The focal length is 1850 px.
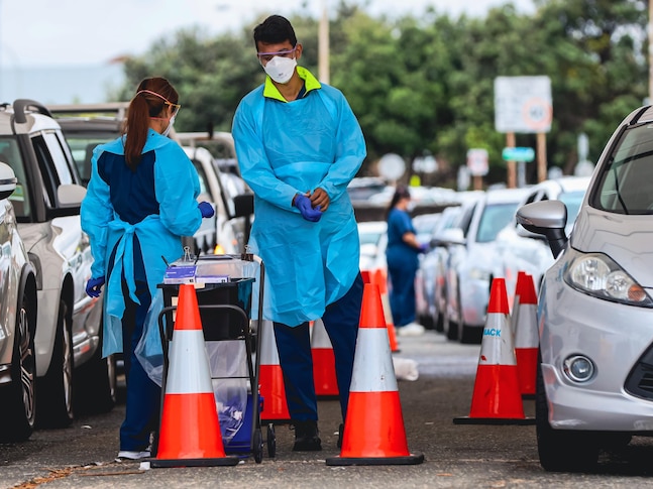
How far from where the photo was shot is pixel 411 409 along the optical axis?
11.4m

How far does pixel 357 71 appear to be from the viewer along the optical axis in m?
78.0

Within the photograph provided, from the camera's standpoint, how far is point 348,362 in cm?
895

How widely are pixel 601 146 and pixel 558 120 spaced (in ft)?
7.03

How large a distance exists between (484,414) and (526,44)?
60.6 metres

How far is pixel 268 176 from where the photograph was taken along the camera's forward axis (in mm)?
8723

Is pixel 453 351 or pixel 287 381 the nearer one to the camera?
pixel 287 381

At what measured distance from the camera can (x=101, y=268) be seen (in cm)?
859

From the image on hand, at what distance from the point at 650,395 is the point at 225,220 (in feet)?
27.9

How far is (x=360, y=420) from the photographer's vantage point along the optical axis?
788 cm

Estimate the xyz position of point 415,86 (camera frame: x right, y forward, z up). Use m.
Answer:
(3.65, 76.34, 6.52)

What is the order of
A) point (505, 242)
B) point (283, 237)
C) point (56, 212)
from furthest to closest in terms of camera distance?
point (505, 242) > point (56, 212) > point (283, 237)

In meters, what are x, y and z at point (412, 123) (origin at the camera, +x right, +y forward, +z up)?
(3.54, 76.46, 4.99)

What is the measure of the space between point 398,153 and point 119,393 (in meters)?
65.0

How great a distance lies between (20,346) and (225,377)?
2172 mm

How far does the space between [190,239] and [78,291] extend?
5.48 feet

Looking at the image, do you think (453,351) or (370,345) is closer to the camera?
(370,345)

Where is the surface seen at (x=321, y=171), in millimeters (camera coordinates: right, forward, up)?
(-24, 8861, 348)

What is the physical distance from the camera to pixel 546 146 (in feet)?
234

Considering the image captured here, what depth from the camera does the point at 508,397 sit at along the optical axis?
1020 centimetres

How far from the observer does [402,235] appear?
22.9m

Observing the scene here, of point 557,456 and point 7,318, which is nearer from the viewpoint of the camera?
point 557,456

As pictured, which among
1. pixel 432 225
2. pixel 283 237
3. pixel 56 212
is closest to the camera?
pixel 283 237
